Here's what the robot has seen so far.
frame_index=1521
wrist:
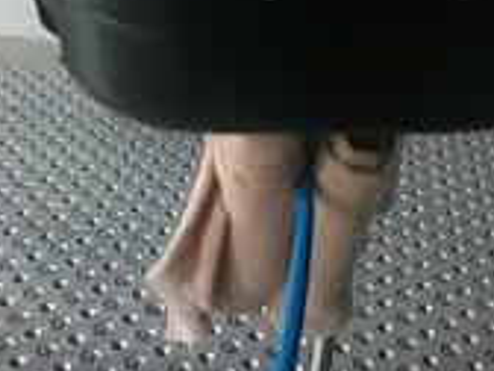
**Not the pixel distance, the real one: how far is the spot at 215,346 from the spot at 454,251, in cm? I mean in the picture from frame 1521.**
16.1 centimetres

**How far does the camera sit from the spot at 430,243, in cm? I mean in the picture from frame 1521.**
49.7 centimetres

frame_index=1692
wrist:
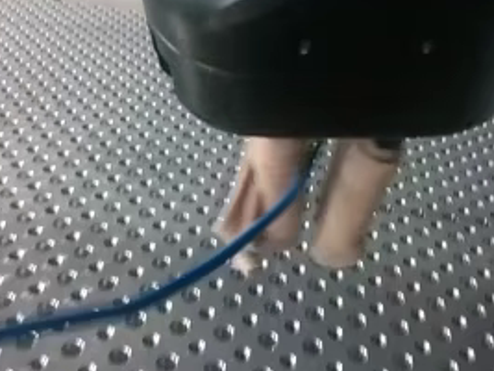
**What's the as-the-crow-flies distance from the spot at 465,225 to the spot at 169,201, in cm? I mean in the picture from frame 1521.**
17.3 centimetres

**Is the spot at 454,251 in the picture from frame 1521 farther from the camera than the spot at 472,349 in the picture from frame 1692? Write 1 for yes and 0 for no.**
1

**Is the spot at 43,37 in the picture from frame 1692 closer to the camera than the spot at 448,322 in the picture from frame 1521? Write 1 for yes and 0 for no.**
0

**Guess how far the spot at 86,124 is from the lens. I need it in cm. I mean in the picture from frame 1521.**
59.3 centimetres

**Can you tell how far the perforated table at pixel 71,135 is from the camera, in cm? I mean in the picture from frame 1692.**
39.6 centimetres

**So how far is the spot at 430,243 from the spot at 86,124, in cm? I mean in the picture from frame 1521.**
24.0 centimetres

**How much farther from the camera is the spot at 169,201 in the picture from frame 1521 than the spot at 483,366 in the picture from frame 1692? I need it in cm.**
26.5 centimetres

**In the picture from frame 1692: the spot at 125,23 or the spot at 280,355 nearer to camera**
The spot at 280,355

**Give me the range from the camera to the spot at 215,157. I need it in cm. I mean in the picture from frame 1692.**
38.7 centimetres

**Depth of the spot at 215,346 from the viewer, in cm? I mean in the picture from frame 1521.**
40.5 centimetres

